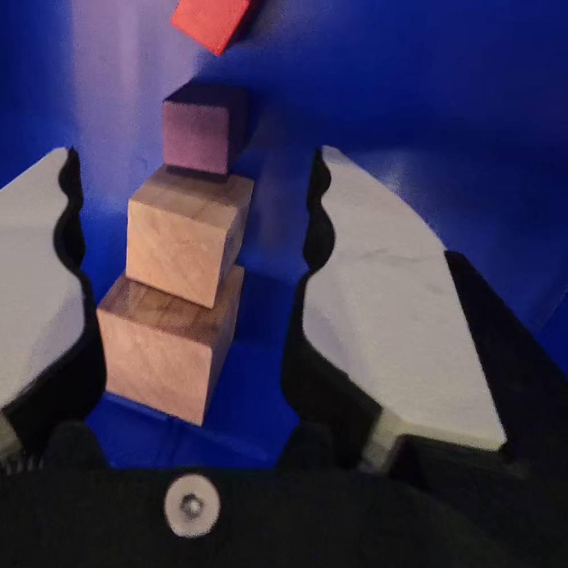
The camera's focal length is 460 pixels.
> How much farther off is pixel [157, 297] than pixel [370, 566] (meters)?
Pixel [157, 297] is more remote from the camera than pixel [370, 566] by 0.137m.
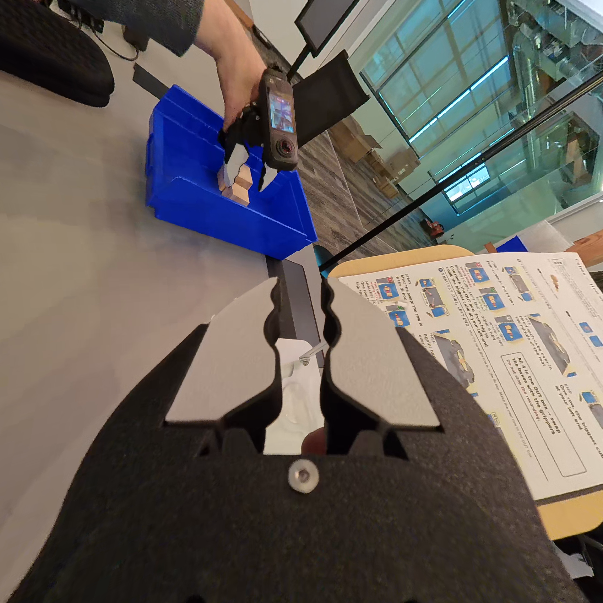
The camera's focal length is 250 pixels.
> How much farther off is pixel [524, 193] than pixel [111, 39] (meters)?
Pixel [524, 193] is more remote from the camera than pixel [111, 39] by 3.626m.
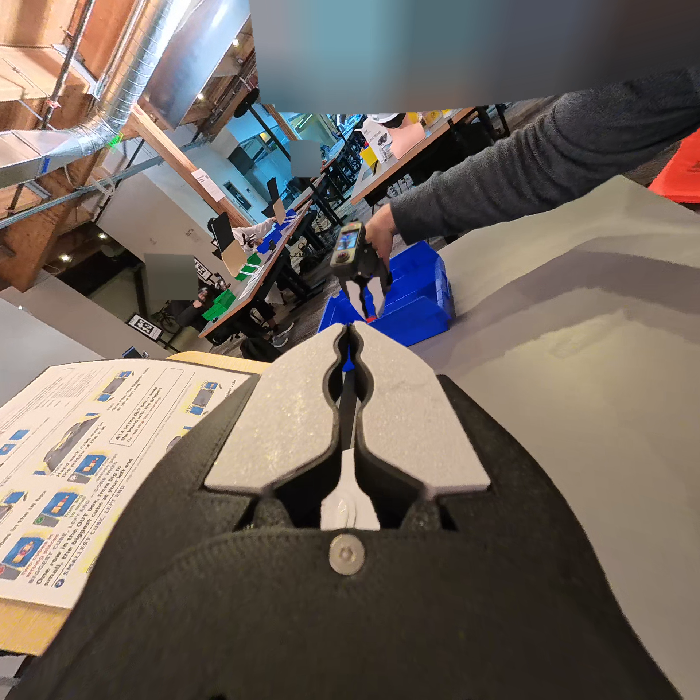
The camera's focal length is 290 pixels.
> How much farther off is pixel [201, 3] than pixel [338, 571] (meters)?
Pixel [201, 3] is more remote from the camera than pixel [338, 571] by 2.863m.
